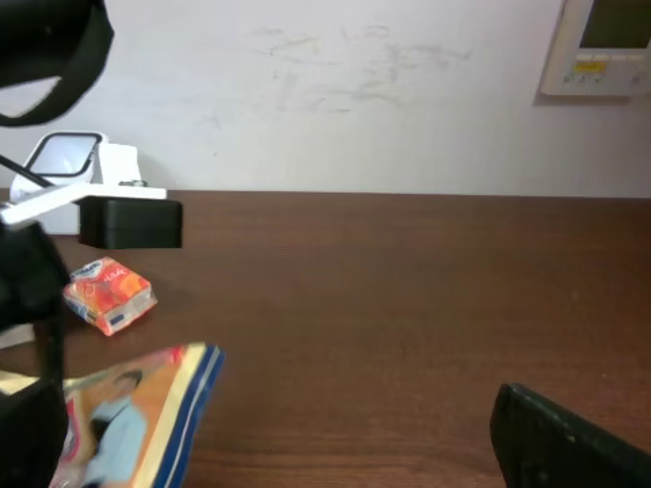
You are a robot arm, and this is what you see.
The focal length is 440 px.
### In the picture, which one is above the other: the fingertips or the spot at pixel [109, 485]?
the fingertips

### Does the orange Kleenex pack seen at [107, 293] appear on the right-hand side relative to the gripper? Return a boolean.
false

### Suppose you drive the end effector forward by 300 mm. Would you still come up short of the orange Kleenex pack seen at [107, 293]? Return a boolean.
false

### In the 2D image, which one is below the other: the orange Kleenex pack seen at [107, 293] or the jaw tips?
the jaw tips

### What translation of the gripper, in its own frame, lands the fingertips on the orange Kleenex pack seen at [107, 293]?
left: 144 mm, down: 122 mm and forward: 246 mm

